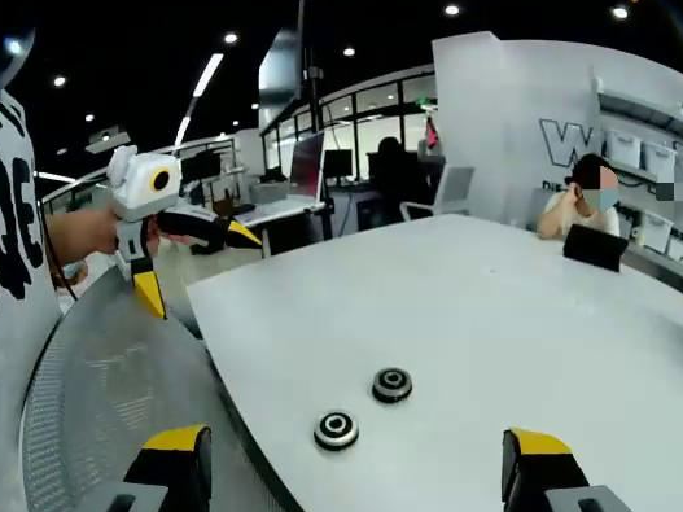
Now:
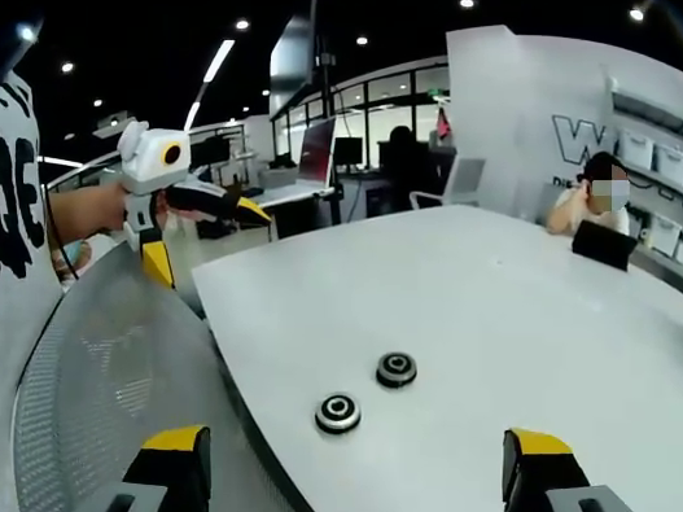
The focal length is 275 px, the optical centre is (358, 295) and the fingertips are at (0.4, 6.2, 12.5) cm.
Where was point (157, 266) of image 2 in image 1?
[149, 298]
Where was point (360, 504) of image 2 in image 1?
out of view
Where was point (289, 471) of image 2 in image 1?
[289, 486]
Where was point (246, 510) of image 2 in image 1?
out of view
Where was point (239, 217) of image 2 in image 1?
[230, 240]
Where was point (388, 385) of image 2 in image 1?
[384, 401]
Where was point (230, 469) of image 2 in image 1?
[230, 484]
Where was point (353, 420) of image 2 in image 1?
[351, 437]
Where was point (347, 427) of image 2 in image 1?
[345, 443]
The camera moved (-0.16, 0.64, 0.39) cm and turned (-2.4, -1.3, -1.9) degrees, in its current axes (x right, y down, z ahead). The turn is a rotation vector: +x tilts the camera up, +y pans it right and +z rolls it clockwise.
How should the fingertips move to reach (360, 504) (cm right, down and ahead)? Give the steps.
Match in image 1: out of view, so can't triangulate
Depth by eye ≈ 17.1 cm
Right of the camera ≈ 0.2 cm
Down from the camera ≈ 16.5 cm
Offset = (right, down, depth) − fingertips = (0.2, 16.5, 17.1) − (0.4, 6.2, 12.5) = (-0.2, 10.3, 4.6) cm
Would closing now pinch that exact spot? no
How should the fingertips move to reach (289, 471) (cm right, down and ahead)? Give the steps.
Match in image 1: (289, 486)
Lens distortion: too large to triangulate
Depth by eye ≈ 19.7 cm
Right of the camera ≈ -5.9 cm
Down from the camera ≈ 15.1 cm
Offset = (right, down, depth) − fingertips = (-5.9, 15.1, 19.7) − (0.4, 6.2, 12.5) = (-6.3, 8.9, 7.2) cm
Would closing now pinch that exact spot? no
